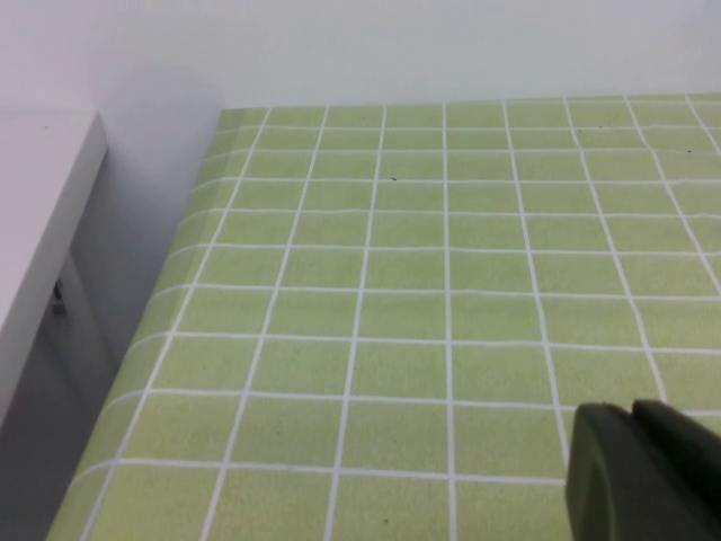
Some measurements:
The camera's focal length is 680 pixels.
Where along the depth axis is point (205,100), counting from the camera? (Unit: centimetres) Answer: 58.9 cm
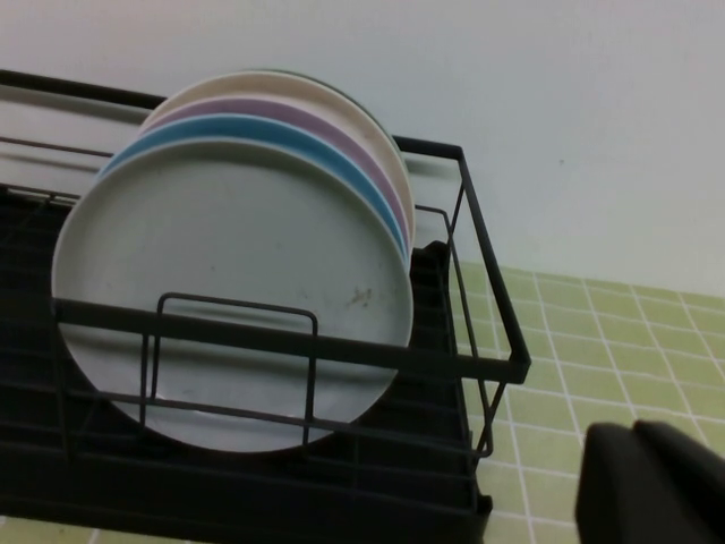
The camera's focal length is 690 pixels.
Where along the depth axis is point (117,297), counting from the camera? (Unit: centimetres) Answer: 37.4 cm
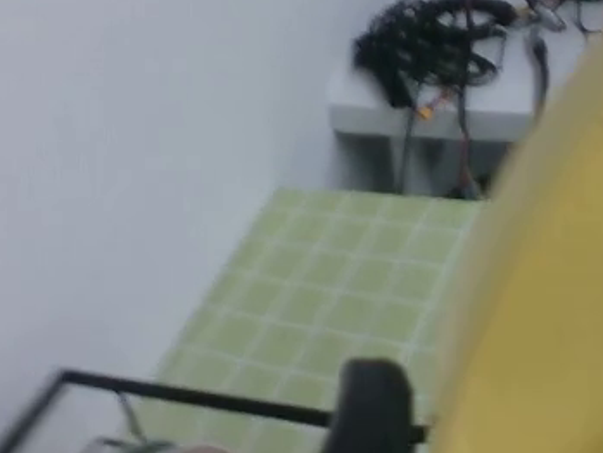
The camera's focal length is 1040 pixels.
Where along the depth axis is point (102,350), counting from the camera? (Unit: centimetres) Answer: 69.1 cm
